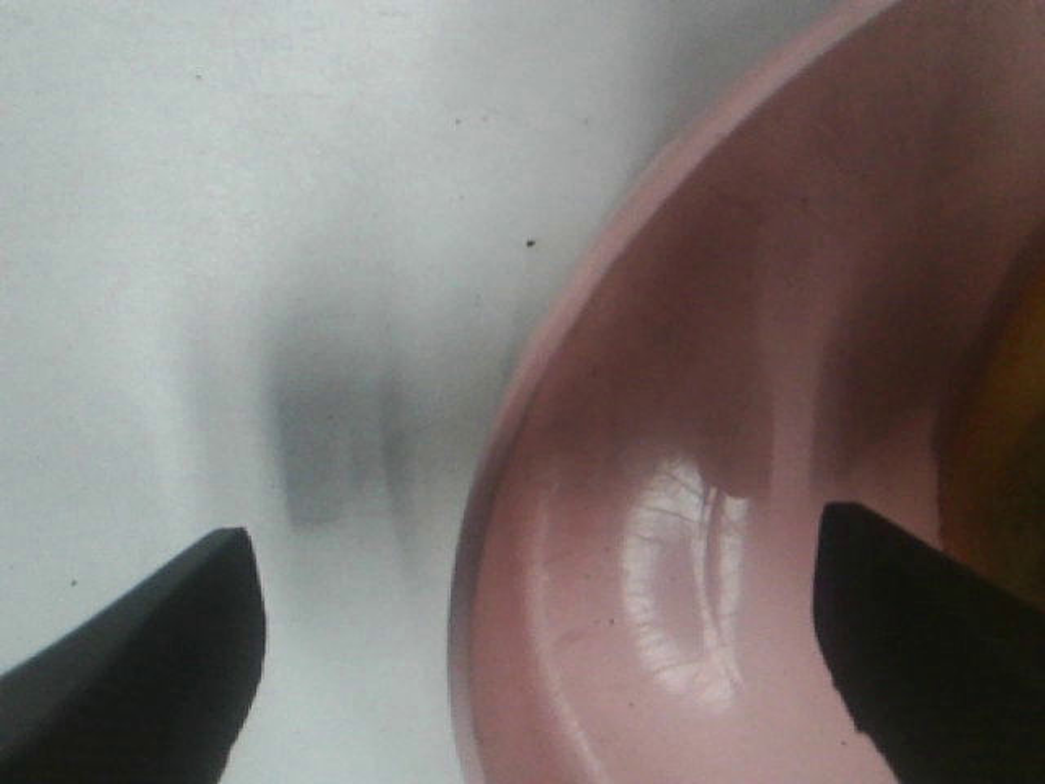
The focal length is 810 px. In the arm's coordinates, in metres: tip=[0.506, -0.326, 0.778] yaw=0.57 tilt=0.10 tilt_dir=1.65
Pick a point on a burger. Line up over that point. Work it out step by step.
Burger: pixel (1006, 423)
Going straight down, the gripper lands at: (518, 528)
Error right in the image ≈ 0.075 m
Error up in the image ≈ 0.020 m
Image right, in the arm's axes = (cos(yaw), sin(yaw)) = (cos(0.57), sin(0.57)) = (0.842, 0.540)
Image up, in the arm's axes = (-sin(yaw), cos(yaw)) = (-0.540, 0.842)
Move = error right × image right + error up × image up = 0.075 × (0.842, 0.540) + 0.020 × (-0.540, 0.842) = (0.052, 0.057) m
New position = tip + move = (0.506, -0.326) + (0.052, 0.057) = (0.558, -0.269) m
Length of the move = √(0.052² + 0.057²) = 0.077 m
Lined up before the move (within 0.02 m)? 0.077 ≥ 0.02, so no
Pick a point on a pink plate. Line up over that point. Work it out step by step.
Pink plate: pixel (655, 541)
Going straight down, the gripper lands at: (518, 528)
Error right in the image ≈ 0.023 m
Error up in the image ≈ -0.003 m
Image right, in the arm's axes = (cos(yaw), sin(yaw)) = (cos(0.57), sin(0.57)) = (0.842, 0.540)
Image up, in the arm's axes = (-sin(yaw), cos(yaw)) = (-0.540, 0.842)
Move = error right × image right + error up × image up = 0.023 × (0.842, 0.540) + (-0.003) × (-0.540, 0.842) = (0.021, 0.010) m
New position = tip + move = (0.506, -0.326) + (0.021, 0.010) = (0.527, -0.316) m
Length of the move = √(0.021² + 0.010²) = 0.023 m
Lined up before the move (within 0.02 m)? 0.023 ≥ 0.02, so no
